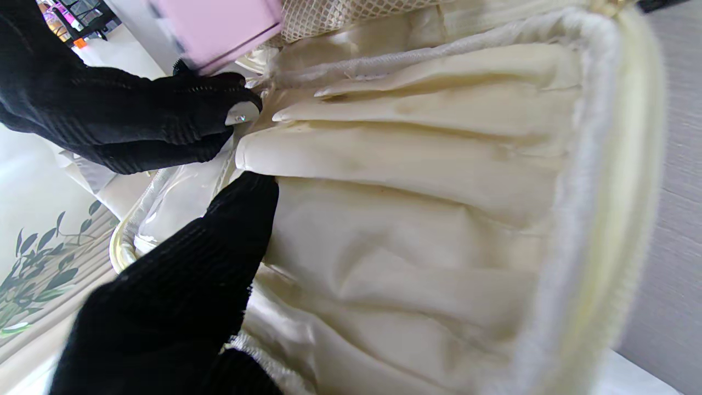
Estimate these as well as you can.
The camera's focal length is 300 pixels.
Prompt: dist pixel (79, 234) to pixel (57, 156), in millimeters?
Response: Best guess: 291 millimeters.

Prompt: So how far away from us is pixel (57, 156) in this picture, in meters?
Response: That's 0.722 meters.

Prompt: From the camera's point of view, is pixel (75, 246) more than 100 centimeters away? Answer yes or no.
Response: no

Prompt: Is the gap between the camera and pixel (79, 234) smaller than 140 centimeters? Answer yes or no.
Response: yes

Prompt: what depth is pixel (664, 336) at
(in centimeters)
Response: Its depth is about 25.5 centimeters.

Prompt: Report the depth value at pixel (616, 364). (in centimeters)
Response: Its depth is about 31.5 centimeters.

